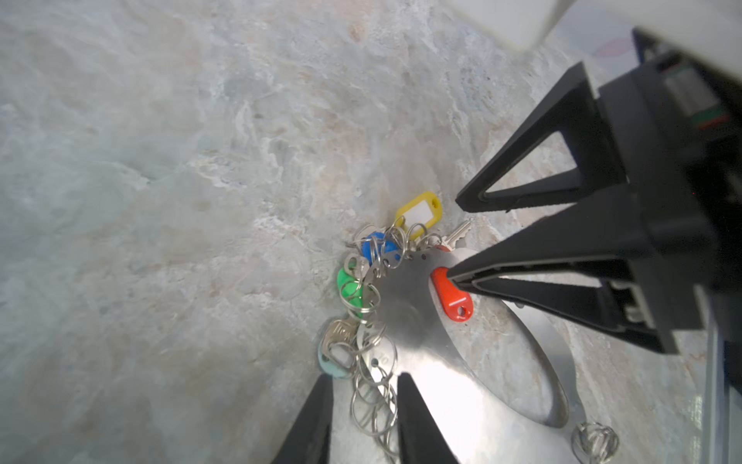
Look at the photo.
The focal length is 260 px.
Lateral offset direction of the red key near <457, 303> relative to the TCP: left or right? right
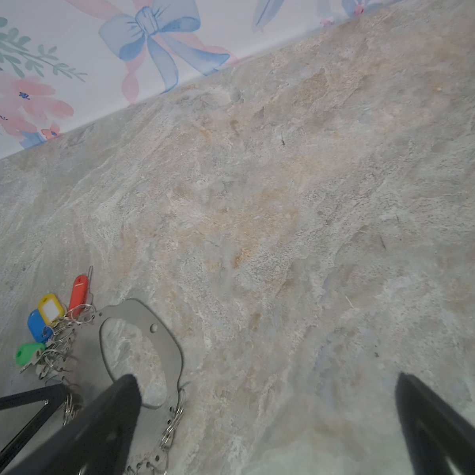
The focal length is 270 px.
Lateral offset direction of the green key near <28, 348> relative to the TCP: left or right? left
